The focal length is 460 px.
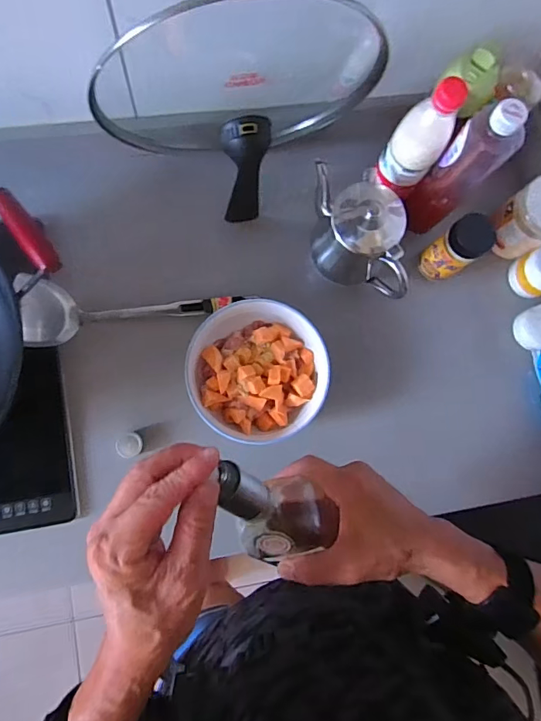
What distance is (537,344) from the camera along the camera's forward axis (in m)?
0.686

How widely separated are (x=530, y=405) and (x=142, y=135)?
71.3 centimetres

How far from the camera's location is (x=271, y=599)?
20.72 inches

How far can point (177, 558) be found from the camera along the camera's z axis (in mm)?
274

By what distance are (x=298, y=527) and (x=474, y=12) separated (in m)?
0.712

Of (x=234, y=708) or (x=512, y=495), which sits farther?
(x=512, y=495)

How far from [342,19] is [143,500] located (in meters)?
0.534

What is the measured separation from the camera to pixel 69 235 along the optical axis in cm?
82.1

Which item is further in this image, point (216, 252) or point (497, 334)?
point (216, 252)

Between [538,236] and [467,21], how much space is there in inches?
12.15

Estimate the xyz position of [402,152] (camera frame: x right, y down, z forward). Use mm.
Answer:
(164, -259, 583)

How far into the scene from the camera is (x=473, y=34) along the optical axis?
2.144 ft

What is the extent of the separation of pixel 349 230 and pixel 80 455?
45.7 cm

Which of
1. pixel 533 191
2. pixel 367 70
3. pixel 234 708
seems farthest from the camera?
pixel 533 191

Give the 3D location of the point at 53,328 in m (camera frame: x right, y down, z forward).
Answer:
(-0.281, -0.041, 0.583)

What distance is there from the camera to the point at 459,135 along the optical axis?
0.550 meters

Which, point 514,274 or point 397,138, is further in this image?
point 514,274

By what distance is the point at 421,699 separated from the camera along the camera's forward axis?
0.305 m

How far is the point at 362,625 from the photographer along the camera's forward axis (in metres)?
0.434

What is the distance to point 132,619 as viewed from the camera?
264mm

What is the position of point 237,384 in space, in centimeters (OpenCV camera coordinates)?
(-4.4, 3.2, 59.5)

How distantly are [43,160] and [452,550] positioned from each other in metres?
0.813

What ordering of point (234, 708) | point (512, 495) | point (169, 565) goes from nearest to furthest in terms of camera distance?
point (169, 565), point (234, 708), point (512, 495)
